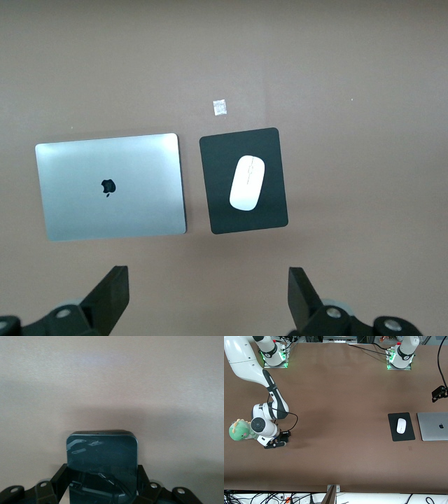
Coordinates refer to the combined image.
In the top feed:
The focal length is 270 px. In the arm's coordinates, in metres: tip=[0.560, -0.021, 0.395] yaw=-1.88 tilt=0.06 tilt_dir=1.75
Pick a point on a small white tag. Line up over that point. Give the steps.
Small white tag: at (220, 106)
Where the gripper would land: (231, 178)
Offset right in the image ≈ -0.020 m
Offset up in the image ≈ 0.148 m
Image right, in the arm's axes = (cos(yaw), sin(yaw)) = (cos(-1.88), sin(-1.88)) = (-0.304, -0.953)
Image up, in the arm's axes = (-sin(yaw), cos(yaw)) = (0.953, -0.304)
Move = offset right × image right + offset up × image up = -0.020 × (-0.304, -0.953) + 0.148 × (0.953, -0.304) = (0.147, -0.026) m
Target = tip + move = (0.560, -0.021) + (0.147, -0.026) = (0.707, -0.047) m
Distance to move = √(0.147² + (-0.026)²) = 0.149 m
Lined up already (within 0.02 m)? 0.149 ≥ 0.02, so no
